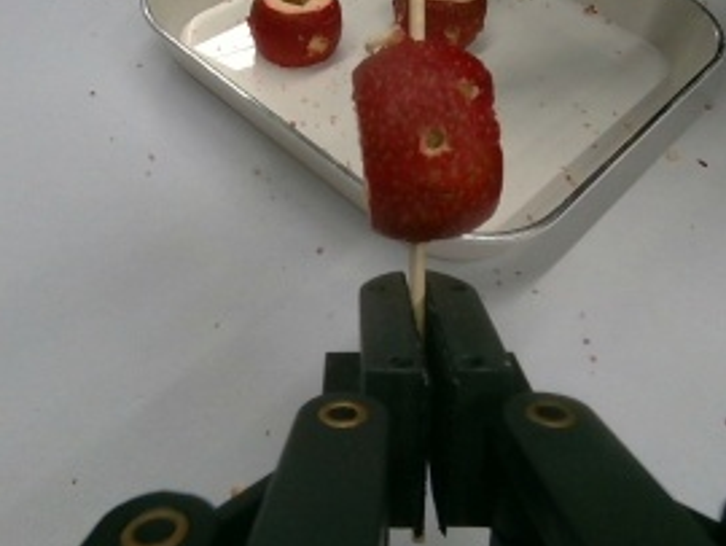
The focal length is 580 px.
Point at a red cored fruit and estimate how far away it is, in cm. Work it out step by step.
Position in the image: (294, 12)
Edges: (248, 21), (340, 21)
Size in pixels = 340 - 248 = 92 px
Actual size: about 2.8 cm
Distance from the camera = focal length * actual size / size in pixels = 580 * 2.8 / 92 = 17.7 cm
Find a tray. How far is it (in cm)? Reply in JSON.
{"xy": [600, 47], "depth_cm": 20.8}
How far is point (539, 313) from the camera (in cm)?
14.8
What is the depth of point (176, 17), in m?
0.192
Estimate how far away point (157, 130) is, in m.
0.174
